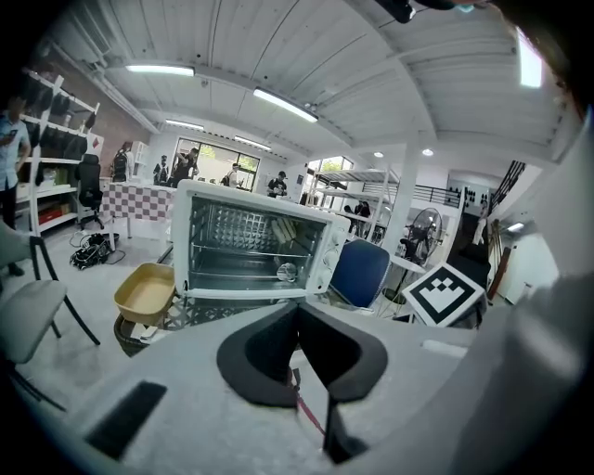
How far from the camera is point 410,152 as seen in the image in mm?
1962

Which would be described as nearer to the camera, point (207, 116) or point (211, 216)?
point (211, 216)

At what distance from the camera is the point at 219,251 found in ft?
1.58

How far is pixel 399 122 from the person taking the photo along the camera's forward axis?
1.83 metres

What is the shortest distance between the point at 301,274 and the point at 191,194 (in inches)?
14.36

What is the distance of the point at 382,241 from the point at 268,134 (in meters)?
4.22

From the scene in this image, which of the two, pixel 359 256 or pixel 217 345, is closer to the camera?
pixel 217 345

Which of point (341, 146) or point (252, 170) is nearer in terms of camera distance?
point (341, 146)

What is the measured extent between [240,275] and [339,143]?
417.4cm

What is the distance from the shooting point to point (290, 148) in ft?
13.74

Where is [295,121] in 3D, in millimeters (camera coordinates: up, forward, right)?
(2701, 2879, -57)

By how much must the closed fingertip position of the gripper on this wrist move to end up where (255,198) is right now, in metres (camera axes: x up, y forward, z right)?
(0.120, 0.151, -0.090)

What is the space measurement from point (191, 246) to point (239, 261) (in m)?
0.22

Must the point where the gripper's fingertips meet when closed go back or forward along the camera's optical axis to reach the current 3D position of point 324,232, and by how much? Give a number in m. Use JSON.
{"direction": "forward", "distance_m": 0.263}

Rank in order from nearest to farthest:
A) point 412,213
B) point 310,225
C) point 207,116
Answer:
point 310,225, point 207,116, point 412,213

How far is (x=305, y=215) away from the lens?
325mm

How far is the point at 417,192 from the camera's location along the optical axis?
562.1cm

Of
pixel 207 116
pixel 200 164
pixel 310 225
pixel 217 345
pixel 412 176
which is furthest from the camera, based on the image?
pixel 200 164

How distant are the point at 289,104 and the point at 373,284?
2.71 m

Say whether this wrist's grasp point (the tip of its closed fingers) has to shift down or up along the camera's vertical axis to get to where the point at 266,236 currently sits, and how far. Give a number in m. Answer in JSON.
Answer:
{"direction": "up", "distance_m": 0.041}

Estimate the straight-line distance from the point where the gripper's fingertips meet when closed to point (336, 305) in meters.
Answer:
0.38

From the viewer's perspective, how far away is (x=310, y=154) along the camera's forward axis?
14.622 feet

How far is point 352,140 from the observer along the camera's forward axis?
2.99 metres

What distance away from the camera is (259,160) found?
4653mm

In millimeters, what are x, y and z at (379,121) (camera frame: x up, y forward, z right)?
(2151, 2058, 1567)

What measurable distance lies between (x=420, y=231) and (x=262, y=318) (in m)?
2.27

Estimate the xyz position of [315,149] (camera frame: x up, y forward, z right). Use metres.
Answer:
(2.777, 4.249, 0.570)
